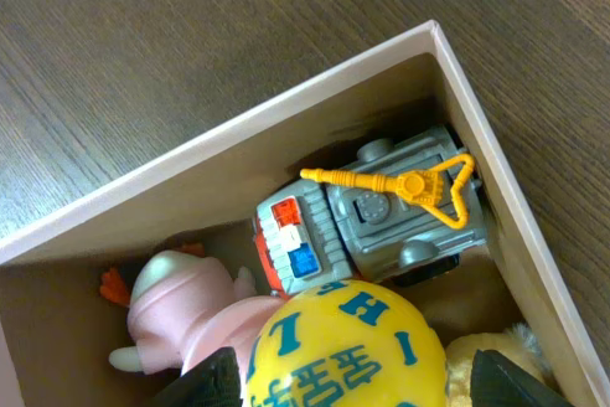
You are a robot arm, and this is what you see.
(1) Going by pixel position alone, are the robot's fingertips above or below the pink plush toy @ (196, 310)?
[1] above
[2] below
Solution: 2
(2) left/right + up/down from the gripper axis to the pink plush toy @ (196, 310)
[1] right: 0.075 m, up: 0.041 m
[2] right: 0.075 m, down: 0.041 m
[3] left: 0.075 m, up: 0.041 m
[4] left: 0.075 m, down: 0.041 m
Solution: 4
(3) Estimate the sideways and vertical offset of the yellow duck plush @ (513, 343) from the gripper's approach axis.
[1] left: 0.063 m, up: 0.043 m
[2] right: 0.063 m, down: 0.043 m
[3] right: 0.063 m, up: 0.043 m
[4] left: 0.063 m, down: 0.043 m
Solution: 2
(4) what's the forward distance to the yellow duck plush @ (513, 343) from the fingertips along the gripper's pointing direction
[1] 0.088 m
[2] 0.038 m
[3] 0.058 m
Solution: 3
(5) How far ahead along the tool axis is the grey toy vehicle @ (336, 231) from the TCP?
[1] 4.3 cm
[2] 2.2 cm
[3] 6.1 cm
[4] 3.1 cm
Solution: 3
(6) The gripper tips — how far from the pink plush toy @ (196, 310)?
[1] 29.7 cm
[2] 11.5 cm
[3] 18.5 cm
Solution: 2
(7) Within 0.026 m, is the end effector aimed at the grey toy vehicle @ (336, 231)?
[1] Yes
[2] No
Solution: 1
